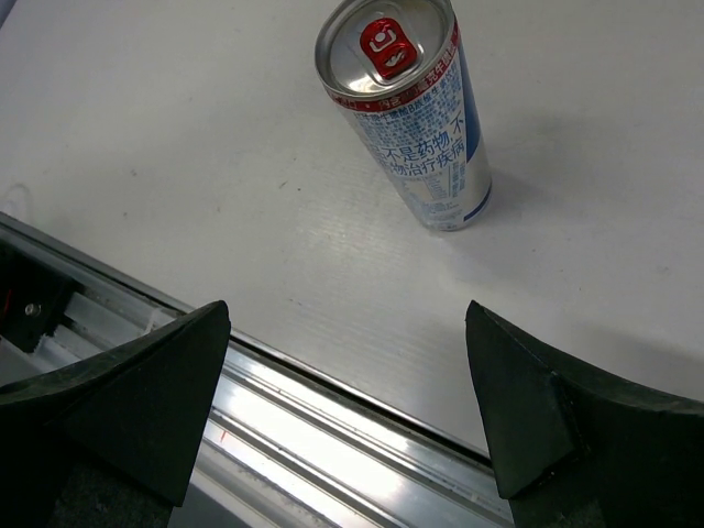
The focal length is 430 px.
With the gripper as reference, the silver can sits to the right.
Aligning the TCP with the edge rail requires a shift to the left.
